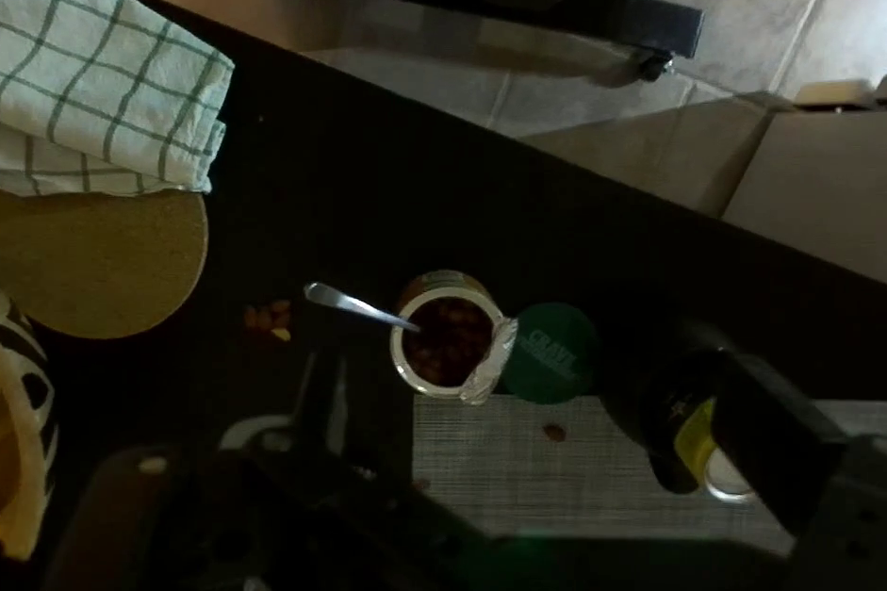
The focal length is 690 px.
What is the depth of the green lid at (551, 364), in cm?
57.1
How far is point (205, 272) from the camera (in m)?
0.551
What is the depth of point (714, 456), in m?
0.427
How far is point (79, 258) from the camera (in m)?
0.540
